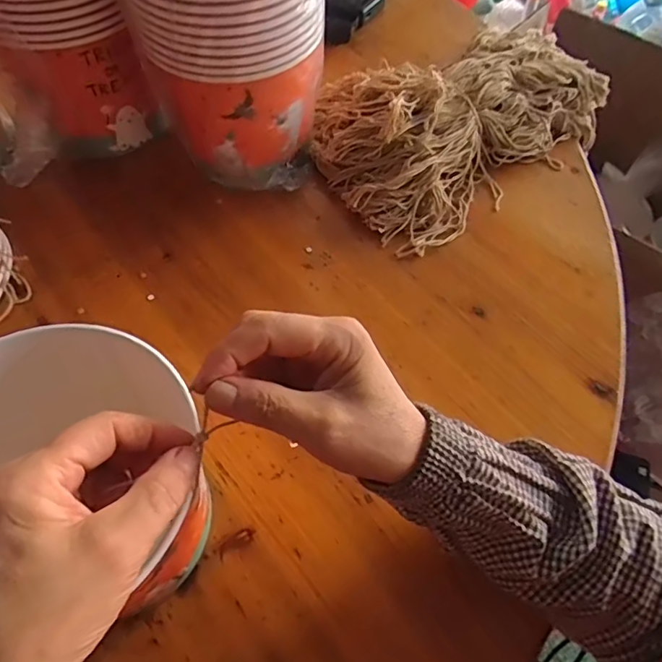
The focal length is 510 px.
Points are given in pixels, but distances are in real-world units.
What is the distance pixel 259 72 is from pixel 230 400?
0.30m

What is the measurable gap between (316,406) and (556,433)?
261mm

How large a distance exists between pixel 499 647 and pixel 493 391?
18.3cm

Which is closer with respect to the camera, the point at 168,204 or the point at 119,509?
the point at 119,509

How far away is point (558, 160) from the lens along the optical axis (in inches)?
22.33

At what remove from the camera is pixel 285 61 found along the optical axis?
417mm

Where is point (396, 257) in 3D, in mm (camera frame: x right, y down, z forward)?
(63, -70, 494)

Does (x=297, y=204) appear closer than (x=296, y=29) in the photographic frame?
No

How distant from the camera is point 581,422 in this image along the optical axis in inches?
16.06

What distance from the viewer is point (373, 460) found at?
0.783 feet

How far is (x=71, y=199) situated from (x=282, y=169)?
0.700 ft

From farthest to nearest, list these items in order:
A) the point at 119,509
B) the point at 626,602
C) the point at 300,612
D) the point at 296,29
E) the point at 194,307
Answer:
the point at 194,307 → the point at 296,29 → the point at 300,612 → the point at 626,602 → the point at 119,509

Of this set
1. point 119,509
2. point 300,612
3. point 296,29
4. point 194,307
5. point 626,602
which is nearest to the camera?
point 119,509

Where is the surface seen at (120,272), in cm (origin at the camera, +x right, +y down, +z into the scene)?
(-19.7, -5.4, 48.0)

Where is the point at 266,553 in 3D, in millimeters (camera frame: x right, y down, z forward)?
(-45, 156, 361)

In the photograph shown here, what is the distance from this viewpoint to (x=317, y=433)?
0.749ft

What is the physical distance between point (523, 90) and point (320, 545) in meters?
0.49

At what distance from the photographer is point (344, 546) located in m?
0.36

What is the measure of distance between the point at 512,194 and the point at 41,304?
470 millimetres

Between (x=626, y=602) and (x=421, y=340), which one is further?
(x=421, y=340)

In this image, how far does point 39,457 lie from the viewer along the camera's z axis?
19.8 centimetres

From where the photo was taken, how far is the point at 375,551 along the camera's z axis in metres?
0.36

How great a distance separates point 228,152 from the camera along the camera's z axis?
1.607 ft
